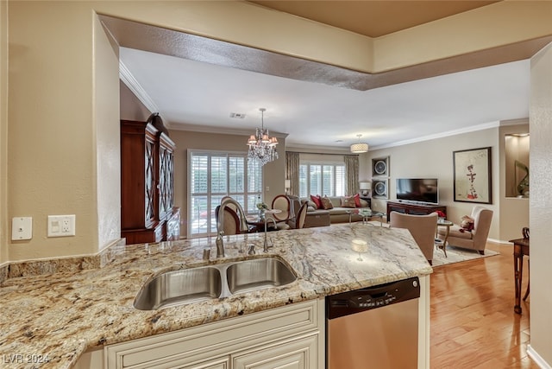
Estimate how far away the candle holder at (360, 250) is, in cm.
166.8
